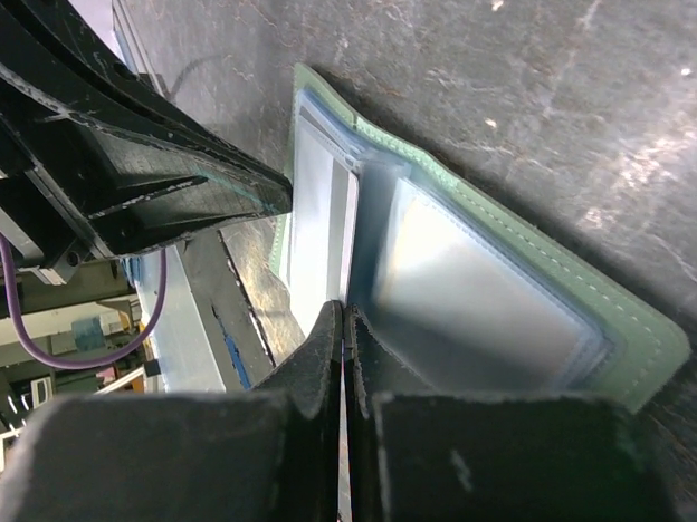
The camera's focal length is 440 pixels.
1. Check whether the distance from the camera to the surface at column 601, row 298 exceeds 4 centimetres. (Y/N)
Y
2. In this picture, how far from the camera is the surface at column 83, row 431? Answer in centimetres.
3.2
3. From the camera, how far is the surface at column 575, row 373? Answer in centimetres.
9.2
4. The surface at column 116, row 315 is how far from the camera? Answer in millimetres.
5416
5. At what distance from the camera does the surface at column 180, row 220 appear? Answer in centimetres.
18.9
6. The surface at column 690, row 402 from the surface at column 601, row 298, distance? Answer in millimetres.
23
